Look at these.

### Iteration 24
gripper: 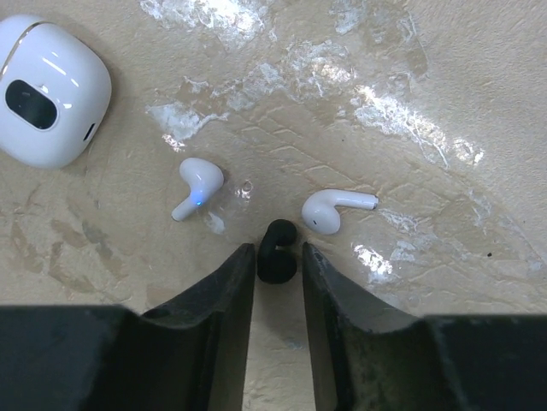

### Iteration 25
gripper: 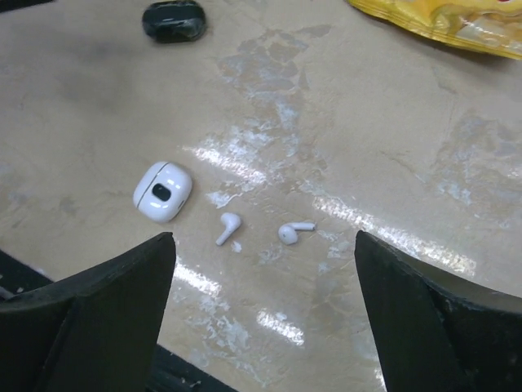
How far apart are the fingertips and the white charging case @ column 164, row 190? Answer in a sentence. The straight-line distance between the gripper tips and the white charging case @ column 164, row 190 is 163 mm.
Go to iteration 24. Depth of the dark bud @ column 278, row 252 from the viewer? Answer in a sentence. The distance between the lens and the dark bud @ column 278, row 252 is 150 mm.
